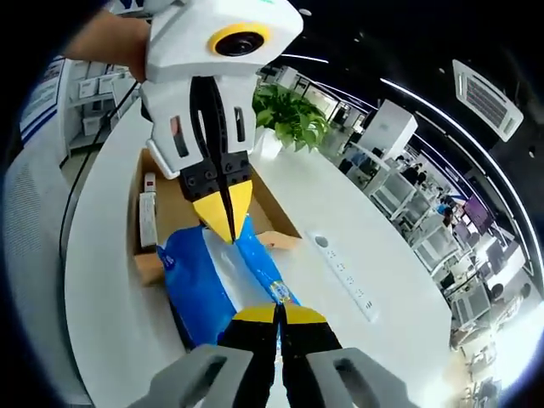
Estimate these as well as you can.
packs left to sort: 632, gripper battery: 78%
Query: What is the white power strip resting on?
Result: The power strip is on the white table.
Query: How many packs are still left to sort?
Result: There are 632 packs left to sort.
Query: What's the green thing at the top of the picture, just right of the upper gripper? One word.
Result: Plant
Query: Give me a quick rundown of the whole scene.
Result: Two grippers with yellow tips are at a white table, and the upper one is at a blue and white pack by an open cardboard box. A white power strip and a green plant are also on the table. Behind it is an office with desks, a dark ceiling and long strip lights.
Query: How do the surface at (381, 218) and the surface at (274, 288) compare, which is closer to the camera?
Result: The surface at (274, 288), it seems.
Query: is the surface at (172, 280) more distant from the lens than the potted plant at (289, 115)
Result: No
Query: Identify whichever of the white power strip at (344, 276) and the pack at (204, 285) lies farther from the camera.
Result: Looks like the white power strip.
